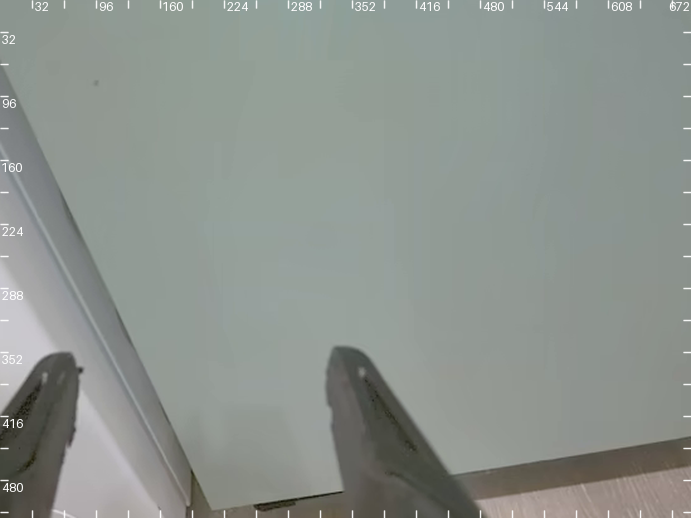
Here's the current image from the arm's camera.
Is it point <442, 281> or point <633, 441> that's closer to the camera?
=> point <442, 281>
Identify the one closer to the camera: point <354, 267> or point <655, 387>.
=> point <354, 267>
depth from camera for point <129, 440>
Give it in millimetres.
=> 371
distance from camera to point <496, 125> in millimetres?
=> 270
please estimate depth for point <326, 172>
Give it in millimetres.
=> 267
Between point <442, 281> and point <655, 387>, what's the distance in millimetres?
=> 178
